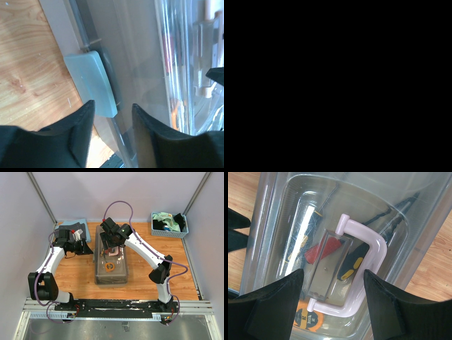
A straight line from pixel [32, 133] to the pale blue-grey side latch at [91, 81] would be one hundred twenty-nine millimetres long.
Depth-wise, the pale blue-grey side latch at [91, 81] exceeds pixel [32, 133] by one hundred twenty-eight millimetres.
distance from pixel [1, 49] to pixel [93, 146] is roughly two hundred seventy-eight millimetres
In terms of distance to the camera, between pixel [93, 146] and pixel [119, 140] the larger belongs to pixel [93, 146].
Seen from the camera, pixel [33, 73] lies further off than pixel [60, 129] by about one hundred sixty-four millimetres.
